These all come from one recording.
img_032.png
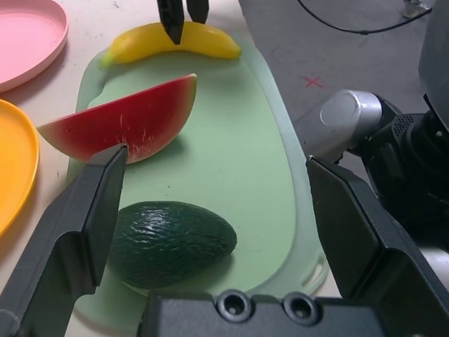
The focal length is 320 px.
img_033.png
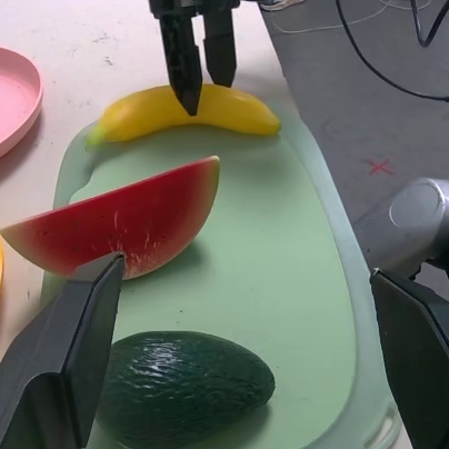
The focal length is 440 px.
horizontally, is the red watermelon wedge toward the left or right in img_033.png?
left
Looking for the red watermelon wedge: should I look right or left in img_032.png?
left
